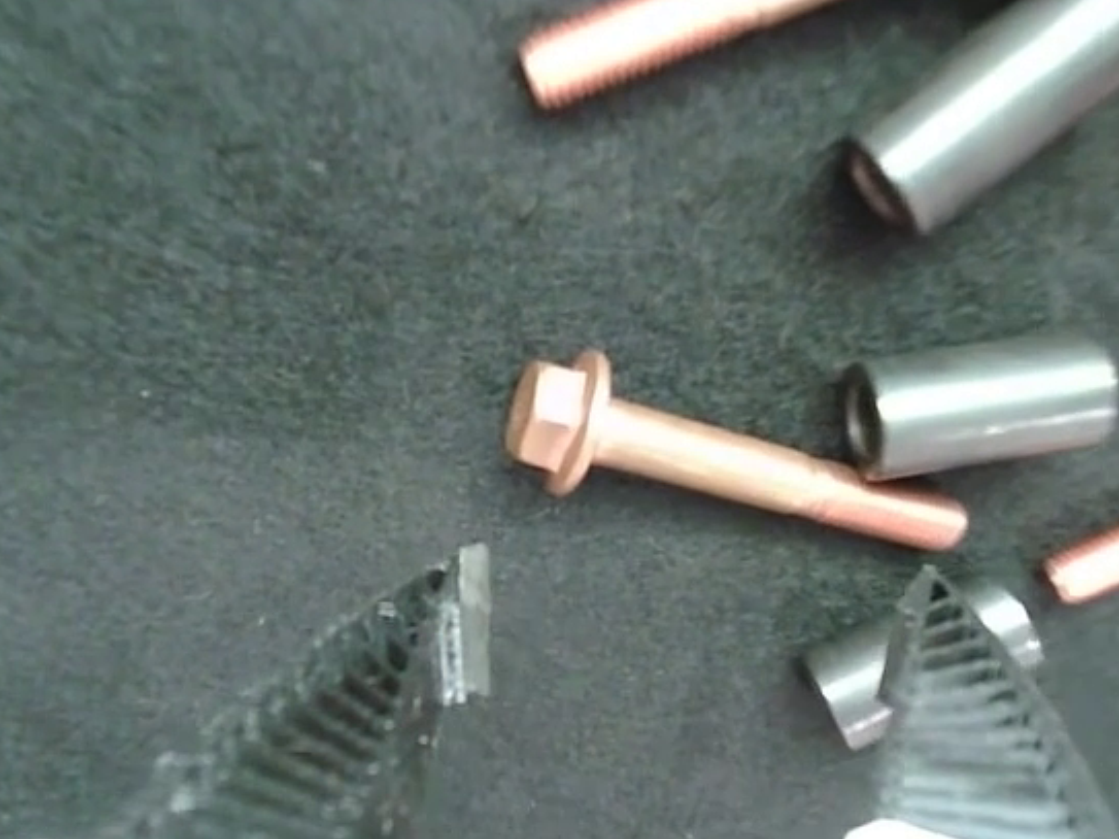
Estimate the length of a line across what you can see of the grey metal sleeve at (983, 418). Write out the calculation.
True size ≈ 1.6 cm
Edges: (972, 345), (991, 461)
Size in pixels = √((991 − 972)² + (461 − 345)²) = 118 px
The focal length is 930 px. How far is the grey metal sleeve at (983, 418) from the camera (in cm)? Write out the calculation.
Depth = focal length × true size ÷ size in pixels = 930 × 1.6 ÷ 118 = 12.6 cm
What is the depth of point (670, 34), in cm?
11.6
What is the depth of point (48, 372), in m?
0.13
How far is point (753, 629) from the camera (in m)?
0.15
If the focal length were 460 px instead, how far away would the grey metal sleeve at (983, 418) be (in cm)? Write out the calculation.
Depth = focal length × true size ÷ size in pixels = 460 × 1.6 ÷ 118 = 6.2 cm
